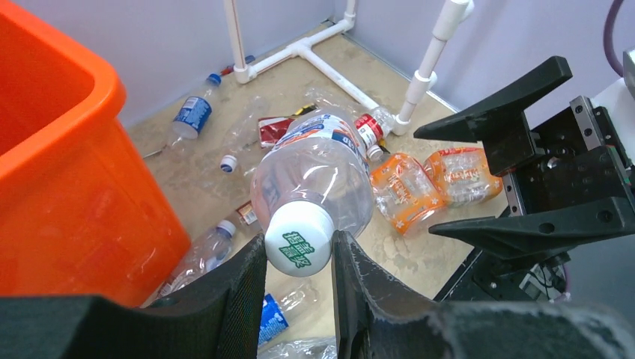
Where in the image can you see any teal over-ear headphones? teal over-ear headphones not visible
